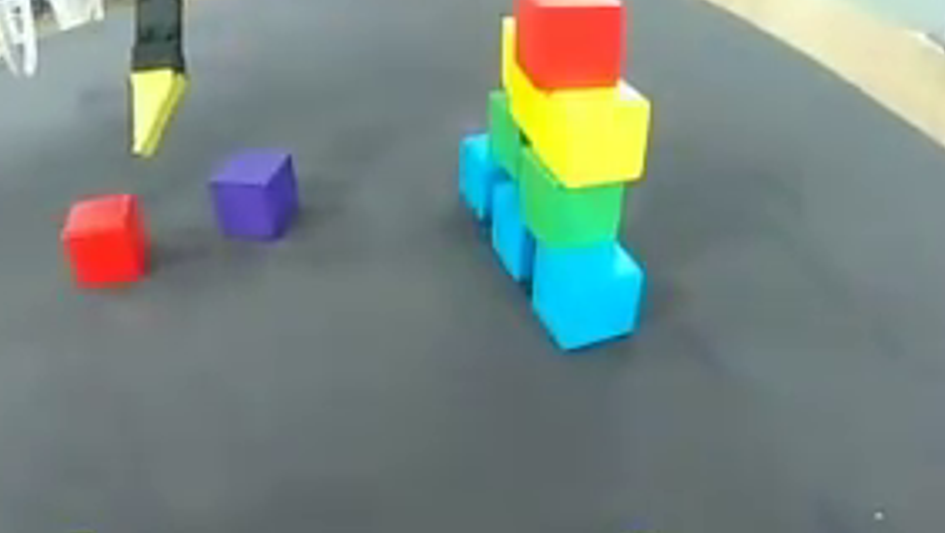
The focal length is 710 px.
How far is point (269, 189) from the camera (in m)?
0.311
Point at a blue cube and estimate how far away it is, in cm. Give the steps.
Pixel: (584, 296)
Edge pixels: (587, 247), (592, 344)
Size in the image = √((592 - 587)² + (344 - 247)²) = 97 px
Actual size ≈ 3.6 cm
Depth = focal length · actual size / size in the image = 710 · 3.6 / 97 = 26.4 cm
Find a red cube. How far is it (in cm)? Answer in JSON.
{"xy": [108, 253], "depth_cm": 29.9}
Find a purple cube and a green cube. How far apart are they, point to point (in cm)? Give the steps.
Purple cube: pixel (256, 186), depth ≈ 30.7 cm
Green cube: pixel (561, 212), depth ≈ 24.1 cm
Difference in the image plane ≈ 12.0 cm
Depth difference = 30.7 - 24.1 = 6.6 cm
Total distance = √(difference in the image plane² + depth difference²) = √(12.0² + 6.6²) = 13.7 cm
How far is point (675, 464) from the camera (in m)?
0.211
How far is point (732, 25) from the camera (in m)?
0.526
